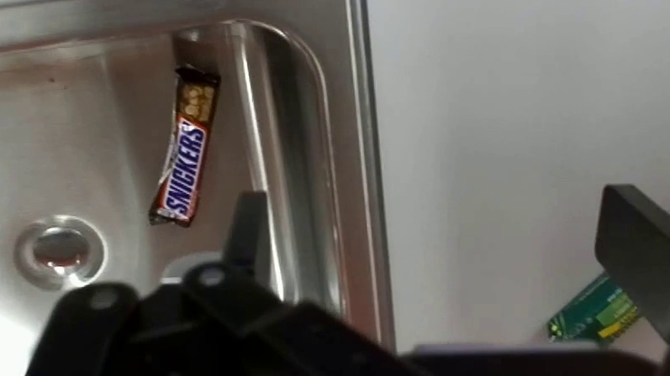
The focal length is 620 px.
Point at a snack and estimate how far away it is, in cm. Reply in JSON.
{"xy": [172, 209], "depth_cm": 49.5}
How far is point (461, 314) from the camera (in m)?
0.457
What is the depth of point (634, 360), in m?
0.095
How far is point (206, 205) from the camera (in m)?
0.505
